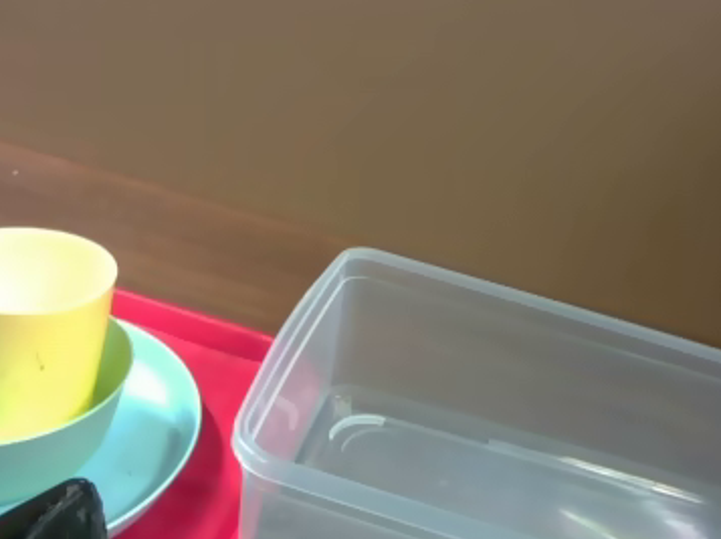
If we cropped this photo down to only its right half, would the part of the plate located at column 134, row 465 still be in it? No.
Pushing the yellow cup from its right side in the image, would it travel toward the edge or the middle of the photo? The edge.
Would you need to subtract from the yellow cup's x-coordinate to reach the centre's x? No.
For the part of the plate located at column 134, row 465 to be deleted by the crop, which half of the frame should be trimmed off, left or right? Left.
